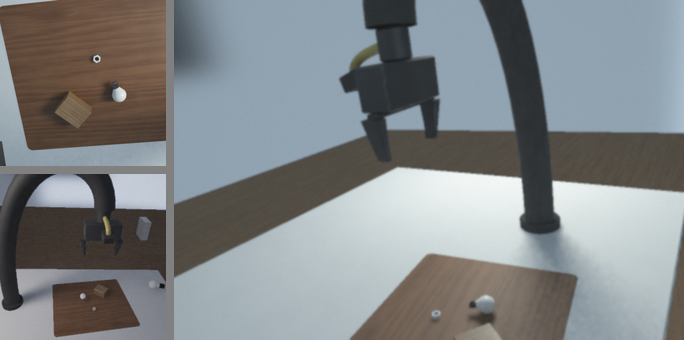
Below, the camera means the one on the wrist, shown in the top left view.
Prompt: What distance is the bulb seen at <118, 92> from the camera at? [cm] Return JSON.
Response: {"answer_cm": 36.7}

Prompt: Estimate the real-world distance between the bulb seen at <118, 92> and the nut seen at <98, 60>. [cm] Return JSON.
Response: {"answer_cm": 7.2}

Prompt: Could you tell me how far apart point <70, 118> and the block seen at <73, 110> really are? [cm] Return JSON.
Response: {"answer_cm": 1.9}

Prompt: From the camera, how far is the nut seen at <98, 60>? [cm] Return JSON.
Response: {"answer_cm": 36.8}

Prompt: Does point <38, 130> lie beyond 70 centimeters of the camera? Return JSON.
Response: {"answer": false}

Prompt: In this picture, how far from the camera is the block seen at <73, 110>? [cm] Return JSON.
Response: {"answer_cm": 37.5}

Prompt: What is the depth value of point <113, 89>? [cm] Return JSON.
Response: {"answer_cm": 37.4}

